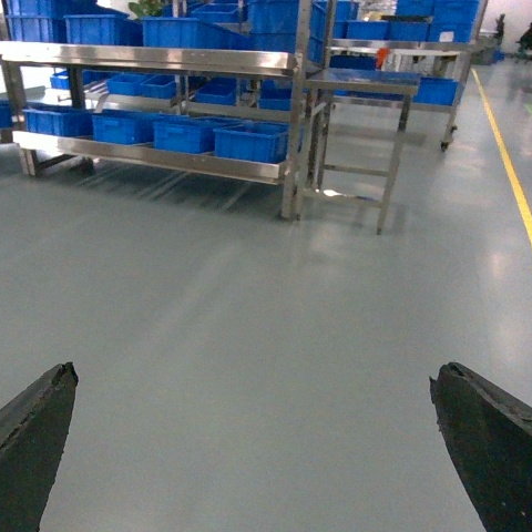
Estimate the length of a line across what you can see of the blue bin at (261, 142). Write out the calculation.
Physical size: about 39.4 cm
Edges: (215, 142), (287, 142)
Size in pixels = 287 - 215 = 72 px
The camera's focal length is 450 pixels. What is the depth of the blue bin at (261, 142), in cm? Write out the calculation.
Depth = focal length * physical size / size in pixels = 450 * 39.4 / 72 = 246.2 cm
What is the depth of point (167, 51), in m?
2.276
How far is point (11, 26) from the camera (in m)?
2.750
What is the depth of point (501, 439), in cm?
7.9
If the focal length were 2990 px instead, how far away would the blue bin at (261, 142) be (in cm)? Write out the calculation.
Depth = focal length * physical size / size in pixels = 2990 * 39.4 / 72 = 1636.2 cm
